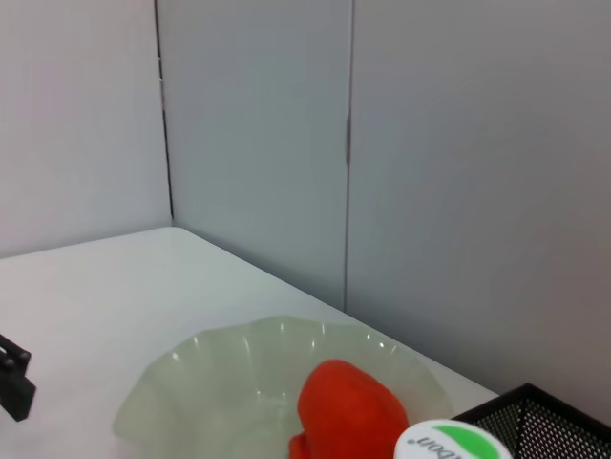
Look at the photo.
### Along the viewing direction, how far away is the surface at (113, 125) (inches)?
It's 34.0 in away.

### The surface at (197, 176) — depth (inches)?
Looks like 34.6 in.

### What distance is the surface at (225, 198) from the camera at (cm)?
Close to 83.1 cm.

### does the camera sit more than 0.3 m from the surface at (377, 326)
yes

